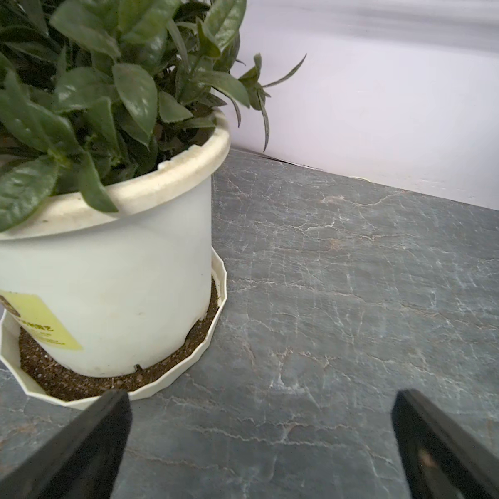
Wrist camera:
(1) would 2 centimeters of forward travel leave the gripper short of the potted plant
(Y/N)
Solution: Y
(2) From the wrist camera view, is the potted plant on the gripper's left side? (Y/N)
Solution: Y
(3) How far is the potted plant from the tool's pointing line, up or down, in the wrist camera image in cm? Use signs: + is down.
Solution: -7.0
